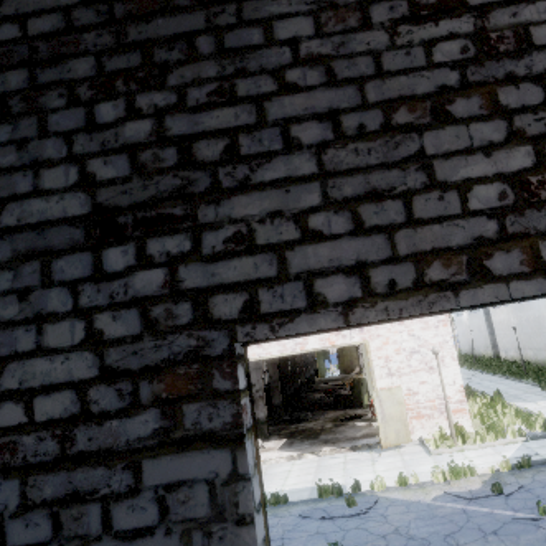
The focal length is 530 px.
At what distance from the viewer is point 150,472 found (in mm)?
4065

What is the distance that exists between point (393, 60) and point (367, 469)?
16592 millimetres

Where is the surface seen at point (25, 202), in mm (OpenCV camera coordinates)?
(-2031, -618, 4472)

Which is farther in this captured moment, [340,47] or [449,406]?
[449,406]

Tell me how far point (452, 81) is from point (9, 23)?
4.00 metres

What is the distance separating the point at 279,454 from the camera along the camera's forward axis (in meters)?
23.2

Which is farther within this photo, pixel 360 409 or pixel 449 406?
pixel 360 409

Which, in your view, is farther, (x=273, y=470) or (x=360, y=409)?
(x=360, y=409)

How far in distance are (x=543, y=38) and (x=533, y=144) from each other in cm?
94

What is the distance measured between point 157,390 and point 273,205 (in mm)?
1626

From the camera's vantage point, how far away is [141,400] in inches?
163

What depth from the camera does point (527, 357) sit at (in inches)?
1691

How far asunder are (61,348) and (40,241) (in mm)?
881

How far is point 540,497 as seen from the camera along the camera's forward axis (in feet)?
41.9

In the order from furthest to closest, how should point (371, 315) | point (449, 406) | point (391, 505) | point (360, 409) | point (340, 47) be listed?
point (360, 409) → point (449, 406) → point (391, 505) → point (340, 47) → point (371, 315)

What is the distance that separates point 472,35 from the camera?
4085 mm

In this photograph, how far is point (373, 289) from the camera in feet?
13.0

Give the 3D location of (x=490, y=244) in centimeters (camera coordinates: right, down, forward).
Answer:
(165, -23, 388)

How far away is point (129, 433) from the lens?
4121 millimetres

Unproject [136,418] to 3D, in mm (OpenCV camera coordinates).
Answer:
(-985, 1024, 4125)

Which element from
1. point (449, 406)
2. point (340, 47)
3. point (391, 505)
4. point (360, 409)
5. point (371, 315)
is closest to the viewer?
point (371, 315)

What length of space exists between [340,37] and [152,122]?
1.76 m

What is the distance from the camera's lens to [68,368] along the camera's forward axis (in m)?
4.25
